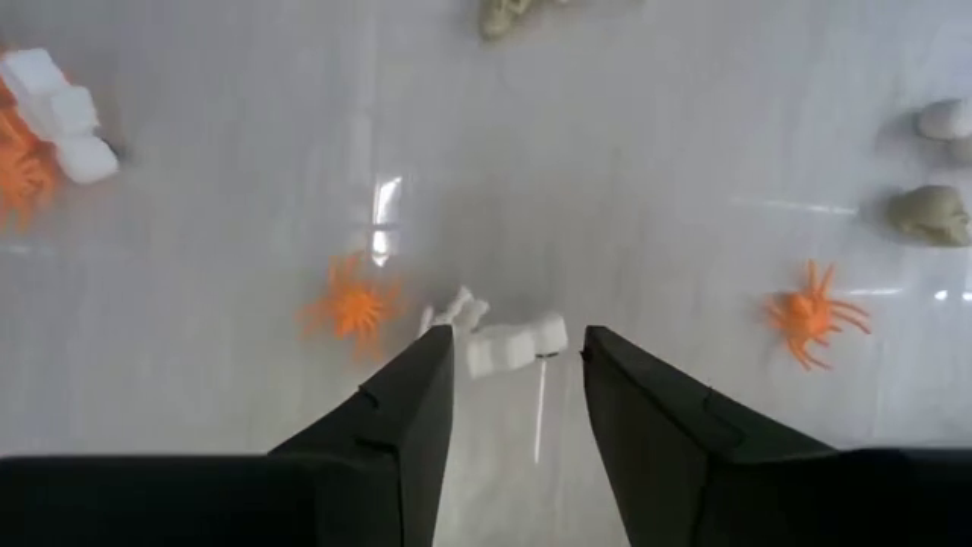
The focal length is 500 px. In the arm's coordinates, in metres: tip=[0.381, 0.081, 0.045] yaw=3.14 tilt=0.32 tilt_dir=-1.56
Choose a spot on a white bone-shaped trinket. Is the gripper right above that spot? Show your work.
White bone-shaped trinket: pixel (462, 312)
Spot straight below the gripper: (519, 329)
Offset right in the picture ≈ -0.017 m
Offset up in the picture ≈ 0.004 m
Picture right, in the arm's axes = (cos(yaw), sin(yaw)) = (cos(3.14), sin(3.14)) = (-1.000, 0.002)
Picture up, in the arm's axes = (-sin(yaw), cos(yaw)) = (-0.002, -1.000)
Move = offset right * picture right + offset up * picture up = -0.017 * (-1.000, 0.002) + 0.004 * (-0.002, -1.000) = (0.017, -0.004) m
Target = tip + move = (0.381, 0.081) + (0.017, -0.004) = (0.398, 0.077) m
Distance to move = sqrt(0.017^2 + (-0.004)^2) = 0.017 m
Lined up (within 0.02 m)? 0.017 < 0.02, so yes
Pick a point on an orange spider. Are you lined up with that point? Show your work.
Orange spider: pixel (354, 306)
Spot straight below the gripper: (519, 329)
Offset right in the picture ≈ -0.050 m
Offset up in the picture ≈ 0.006 m
Picture right, in the arm's axes = (cos(yaw), sin(yaw)) = (cos(3.14), sin(3.14)) = (-1.000, 0.002)
Picture up, in the arm's axes = (-sin(yaw), cos(yaw)) = (-0.002, -1.000)
Move = offset right * picture right + offset up * picture up = -0.050 * (-1.000, 0.002) + 0.006 * (-0.002, -1.000) = (0.050, -0.006) m
Target = tip + move = (0.381, 0.081) + (0.050, -0.006) = (0.431, 0.075) m
Distance to move = sqrt(0.050^2 + (-0.006)^2) = 0.050 m
Lined up (within 0.02 m)? 0.050 >= 0.02, so no
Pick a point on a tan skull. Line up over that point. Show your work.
Tan skull: pixel (928, 216)
Spot straight below the gripper: (519, 329)
Offset right in the picture ≈ 0.131 m
Offset up in the picture ≈ 0.034 m
Picture right, in the arm's axes = (cos(yaw), sin(yaw)) = (cos(3.14), sin(3.14)) = (-1.000, 0.002)
Picture up, in the arm's axes = (-sin(yaw), cos(yaw)) = (-0.002, -1.000)
Move = offset right * picture right + offset up * picture up = 0.131 * (-1.000, 0.002) + 0.034 * (-0.002, -1.000) = (-0.131, -0.034) m
Target = tip + move = (0.381, 0.081) + (-0.131, -0.034) = (0.250, 0.047) m
Distance to move = sqrt((-0.131)^2 + (-0.034)^2) = 0.135 m
Lined up before the move (within 0.02 m)? 0.135 >= 0.02, so no
